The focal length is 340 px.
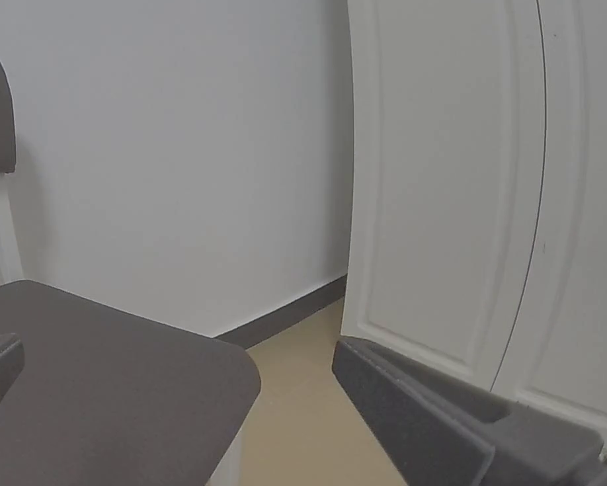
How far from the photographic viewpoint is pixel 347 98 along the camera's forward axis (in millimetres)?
1090

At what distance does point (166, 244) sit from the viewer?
704mm

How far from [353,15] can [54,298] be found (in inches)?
31.22

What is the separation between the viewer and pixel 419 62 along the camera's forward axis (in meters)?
0.646

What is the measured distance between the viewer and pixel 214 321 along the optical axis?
87.4cm

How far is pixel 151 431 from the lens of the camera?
0.213 m

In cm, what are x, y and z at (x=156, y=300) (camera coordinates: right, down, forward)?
(-31.8, 13.9, 72.2)

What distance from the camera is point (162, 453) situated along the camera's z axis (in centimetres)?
20.0

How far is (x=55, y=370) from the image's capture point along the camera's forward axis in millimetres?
238

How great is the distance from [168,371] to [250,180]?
635mm

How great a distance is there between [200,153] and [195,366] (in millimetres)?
540

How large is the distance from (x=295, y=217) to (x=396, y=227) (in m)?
0.325

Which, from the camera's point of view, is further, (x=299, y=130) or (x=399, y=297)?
(x=299, y=130)

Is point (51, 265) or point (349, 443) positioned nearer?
point (51, 265)

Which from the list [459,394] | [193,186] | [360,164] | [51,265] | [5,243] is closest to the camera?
[459,394]

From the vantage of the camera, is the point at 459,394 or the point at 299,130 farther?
the point at 299,130

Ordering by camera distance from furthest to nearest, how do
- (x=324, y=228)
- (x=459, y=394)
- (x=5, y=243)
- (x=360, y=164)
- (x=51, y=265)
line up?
(x=324, y=228) → (x=360, y=164) → (x=51, y=265) → (x=5, y=243) → (x=459, y=394)

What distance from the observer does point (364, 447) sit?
2.362 ft

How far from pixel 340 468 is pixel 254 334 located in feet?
1.477

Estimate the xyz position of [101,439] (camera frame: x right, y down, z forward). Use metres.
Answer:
(-0.123, 0.142, 0.194)

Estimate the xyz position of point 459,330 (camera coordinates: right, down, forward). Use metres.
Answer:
(0.335, 0.188, 0.747)

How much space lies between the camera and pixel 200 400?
0.252m

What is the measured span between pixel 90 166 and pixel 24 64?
0.226 meters
